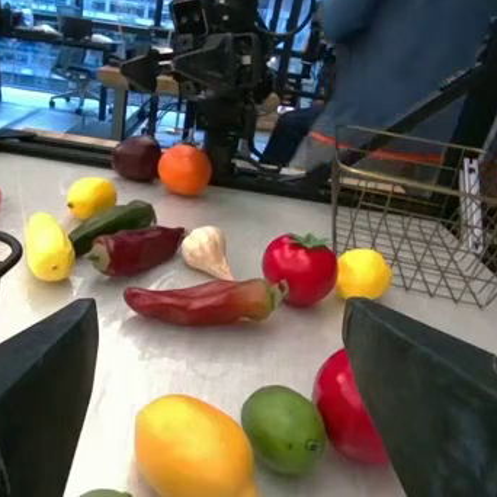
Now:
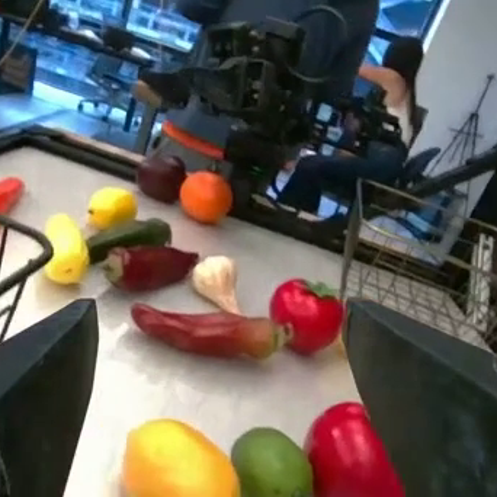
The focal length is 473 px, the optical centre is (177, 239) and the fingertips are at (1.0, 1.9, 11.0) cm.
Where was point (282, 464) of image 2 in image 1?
[292, 418]
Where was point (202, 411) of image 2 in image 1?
[209, 380]
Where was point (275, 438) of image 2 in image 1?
[283, 394]
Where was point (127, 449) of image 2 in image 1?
[136, 429]
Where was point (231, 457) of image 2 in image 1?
[241, 419]
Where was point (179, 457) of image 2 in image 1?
[188, 430]
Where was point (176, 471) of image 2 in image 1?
[186, 444]
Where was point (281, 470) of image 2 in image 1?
[291, 424]
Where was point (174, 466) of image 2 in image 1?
[184, 440]
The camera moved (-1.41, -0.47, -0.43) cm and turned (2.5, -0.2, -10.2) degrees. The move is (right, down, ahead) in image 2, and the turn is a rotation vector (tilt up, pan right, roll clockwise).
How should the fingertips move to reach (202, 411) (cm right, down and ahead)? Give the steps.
Match in image 1: (209, 380)
Lens distortion: small
With the camera's turn undone = (209, 380) rotated by (-2.5, 0.2, 10.2) degrees = (183, 406)
Disparity in x = 183 - 202 = -19 px
Pixels from centre = 183 - 177 = 6 px
Depth = (focal length * move right - pixels from centre * move ahead) / disparity = (473 * (-1.41) - 6 * (-0.43)) / (-19) = (-666.93 - (-2.58)) / (-19) = -664.35 / (-19) = 35.0 cm
Right of the camera = (x - centre x) * depth / focal length = (202 - 177) * 35.0 / 473 = 1.8 cm
Down from the camera = (y - centre y) * depth / focal length = (411 - 239) * 35.0 / 473 = 12.7 cm
Offset = (right, down, depth) - fingertips = (1.8, 12.7, 35.0) - (1.0, 1.9, 11.0) = (0.8, 10.8, 24.0) cm
Is that point where the fingertips would close? no
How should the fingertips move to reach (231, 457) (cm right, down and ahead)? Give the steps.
Match in image 1: (241, 419)
Lens distortion: small
With the camera's turn undone = (241, 419) rotated by (-2.5, 0.2, 10.2) degrees = (208, 452)
Disparity in x = 208 - 231 = -23 px
Pixels from centre = 208 - 177 = 31 px
Depth = (focal length * move right - pixels from centre * move ahead) / disparity = (473 * (-1.41) - 31 * (-0.43)) / (-23) = (-666.93 - (-13.33)) / (-23) = -653.6 / (-23) = 28.4 cm
Right of the camera = (x - centre x) * depth / focal length = (231 - 177) * 28.4 / 473 = 3.2 cm
Down from the camera = (y - centre y) * depth / focal length = (457 - 239) * 28.4 / 473 = 13.1 cm
Offset = (right, down, depth) - fingertips = (3.2, 13.1, 28.4) - (1.0, 1.9, 11.0) = (2.2, 11.2, 17.4) cm
Is that point where the fingertips would close? no
